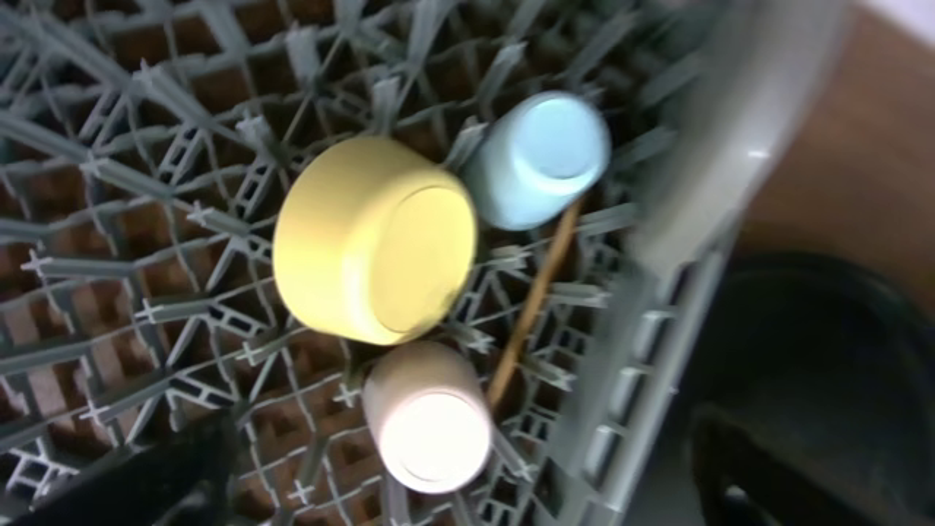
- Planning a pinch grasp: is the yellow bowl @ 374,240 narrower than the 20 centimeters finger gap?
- Yes.
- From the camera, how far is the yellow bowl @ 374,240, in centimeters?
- Somewhere near 21.9 centimeters.
